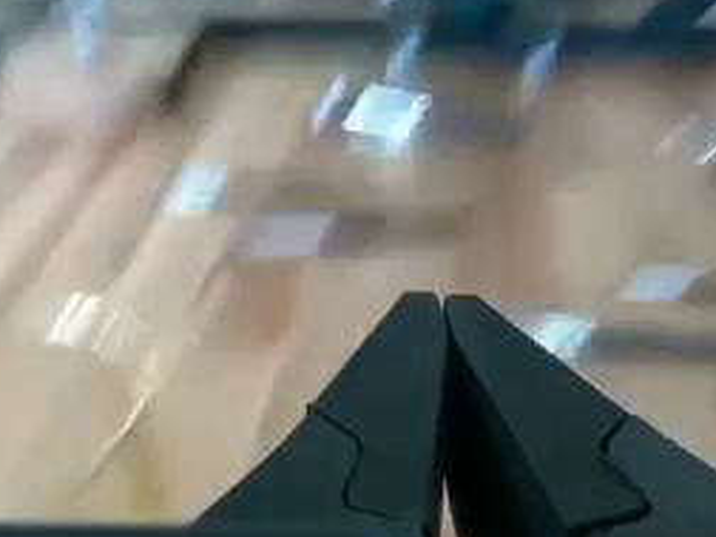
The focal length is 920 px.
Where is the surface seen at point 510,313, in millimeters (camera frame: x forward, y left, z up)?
(451, -74, -21)

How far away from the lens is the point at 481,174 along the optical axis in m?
0.574

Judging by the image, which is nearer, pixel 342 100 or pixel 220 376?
pixel 220 376

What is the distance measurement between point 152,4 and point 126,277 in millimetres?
420

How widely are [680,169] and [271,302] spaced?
285 mm

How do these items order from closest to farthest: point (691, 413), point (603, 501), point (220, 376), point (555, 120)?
point (603, 501), point (691, 413), point (220, 376), point (555, 120)

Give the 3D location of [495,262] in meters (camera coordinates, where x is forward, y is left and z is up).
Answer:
(0.488, -0.073, 0.004)

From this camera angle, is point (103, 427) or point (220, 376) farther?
point (220, 376)

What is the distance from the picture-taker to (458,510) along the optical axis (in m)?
0.094

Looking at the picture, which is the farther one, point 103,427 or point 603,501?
point 103,427

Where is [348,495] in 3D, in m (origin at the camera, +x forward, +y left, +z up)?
(0.063, 0.001, -0.015)

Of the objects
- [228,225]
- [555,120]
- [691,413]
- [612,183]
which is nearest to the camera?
[691,413]

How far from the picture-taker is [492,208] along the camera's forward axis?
538mm

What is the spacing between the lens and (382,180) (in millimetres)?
569

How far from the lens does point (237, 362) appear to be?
42.3cm

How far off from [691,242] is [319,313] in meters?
0.210

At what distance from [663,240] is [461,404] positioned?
0.445 metres

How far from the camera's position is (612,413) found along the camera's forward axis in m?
0.076

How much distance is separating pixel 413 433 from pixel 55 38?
2.306 ft

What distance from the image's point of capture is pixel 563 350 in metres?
0.426

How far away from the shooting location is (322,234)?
1.694ft

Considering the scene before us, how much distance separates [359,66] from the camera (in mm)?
729

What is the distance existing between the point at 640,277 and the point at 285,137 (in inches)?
10.33
